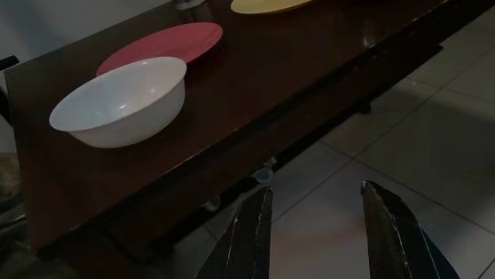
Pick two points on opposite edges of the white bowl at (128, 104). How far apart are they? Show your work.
Actual span ≈ 12.7 cm
Edges: (61, 130), (184, 84)
Span in the image = √((184 - 61)² + (130 - 84)²) = 131 px
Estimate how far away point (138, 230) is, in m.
0.34
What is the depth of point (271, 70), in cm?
44.2
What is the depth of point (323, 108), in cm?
42.6
